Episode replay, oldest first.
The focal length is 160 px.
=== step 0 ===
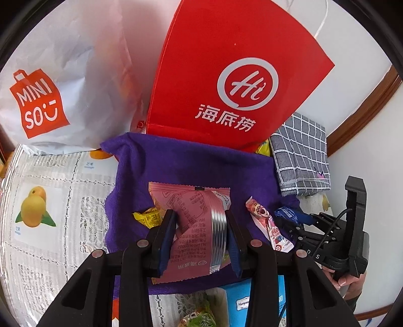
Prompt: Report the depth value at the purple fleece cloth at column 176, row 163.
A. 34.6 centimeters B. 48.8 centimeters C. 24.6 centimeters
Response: C

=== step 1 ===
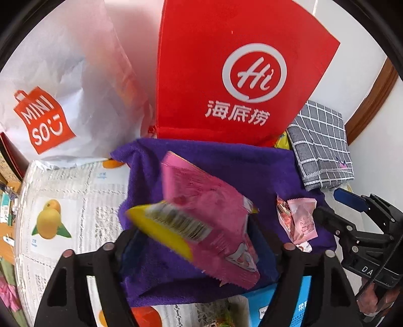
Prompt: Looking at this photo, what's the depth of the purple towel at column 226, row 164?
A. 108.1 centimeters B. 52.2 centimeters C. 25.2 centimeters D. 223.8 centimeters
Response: C

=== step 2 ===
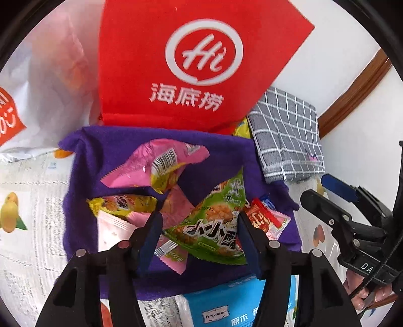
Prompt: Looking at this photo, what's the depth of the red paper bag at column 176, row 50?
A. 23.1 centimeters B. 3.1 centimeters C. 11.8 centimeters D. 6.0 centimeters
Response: C

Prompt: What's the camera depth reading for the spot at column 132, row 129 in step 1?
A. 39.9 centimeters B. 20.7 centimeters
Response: B

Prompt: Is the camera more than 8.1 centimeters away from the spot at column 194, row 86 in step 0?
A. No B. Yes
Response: B

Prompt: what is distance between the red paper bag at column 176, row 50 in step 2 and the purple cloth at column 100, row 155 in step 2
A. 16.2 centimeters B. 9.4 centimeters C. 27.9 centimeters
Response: A

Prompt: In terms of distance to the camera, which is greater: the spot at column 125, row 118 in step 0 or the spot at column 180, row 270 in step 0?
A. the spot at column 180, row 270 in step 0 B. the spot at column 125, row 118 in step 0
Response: B

